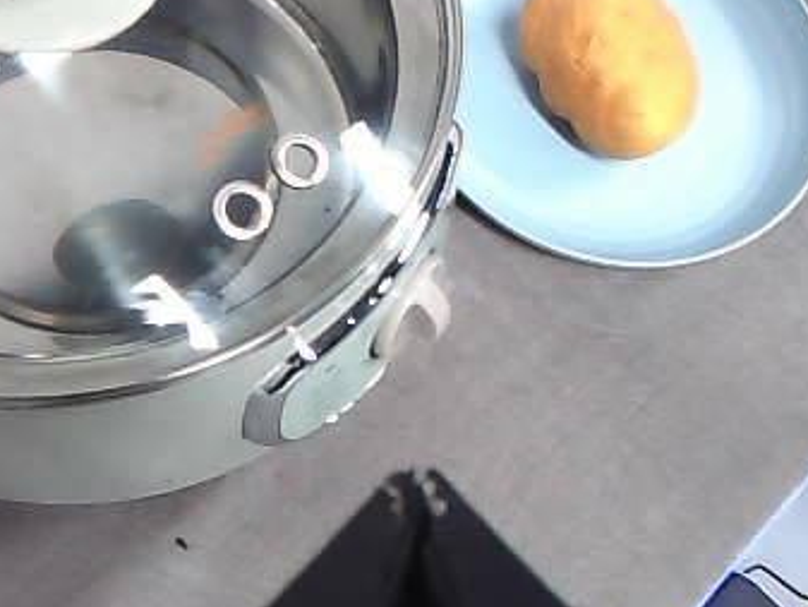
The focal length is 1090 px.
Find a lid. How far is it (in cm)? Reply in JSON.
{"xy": [49, 44], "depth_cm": 28.8}
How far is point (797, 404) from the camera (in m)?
0.45
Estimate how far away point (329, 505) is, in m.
0.42
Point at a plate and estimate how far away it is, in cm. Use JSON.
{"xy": [682, 202], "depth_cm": 47.8}
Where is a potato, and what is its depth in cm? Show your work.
Pixel: (603, 44)
Edge pixels: (543, 90), (678, 23)
Size in the image = sqrt((678 - 543)^2 + (90 - 23)^2) = 151 px
True size ≈ 6.2 cm
Distance = focal length * true size / size in the image = 1090 * 6.2 / 151 = 44.8 cm
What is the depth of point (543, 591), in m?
0.10
